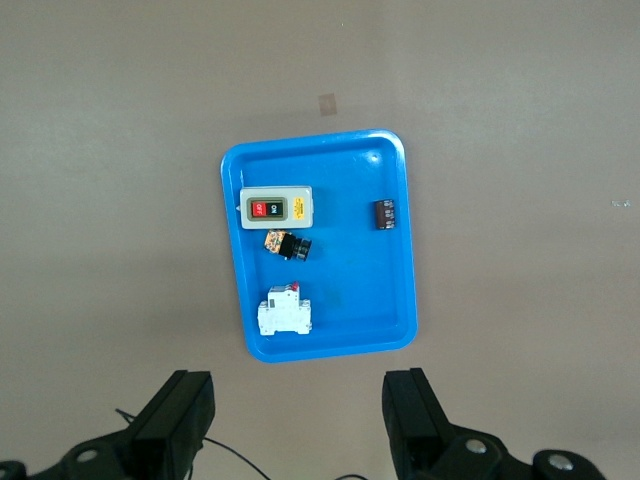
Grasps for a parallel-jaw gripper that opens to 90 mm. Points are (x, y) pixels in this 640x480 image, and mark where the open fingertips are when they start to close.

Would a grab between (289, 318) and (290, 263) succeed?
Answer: No

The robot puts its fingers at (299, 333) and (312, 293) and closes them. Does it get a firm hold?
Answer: Yes

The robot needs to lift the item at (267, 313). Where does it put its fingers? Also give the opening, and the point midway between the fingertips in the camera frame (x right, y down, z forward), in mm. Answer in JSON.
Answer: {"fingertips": [[280, 278], [280, 333]], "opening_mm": 89, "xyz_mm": [-66, 97, 606]}

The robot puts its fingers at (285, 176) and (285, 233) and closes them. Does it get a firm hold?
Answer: Yes

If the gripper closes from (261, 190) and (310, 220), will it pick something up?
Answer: No

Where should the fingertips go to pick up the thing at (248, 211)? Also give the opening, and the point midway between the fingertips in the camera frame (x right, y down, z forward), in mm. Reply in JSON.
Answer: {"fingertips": [[278, 179], [279, 231]], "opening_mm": 77, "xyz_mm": [-65, -56, 565]}

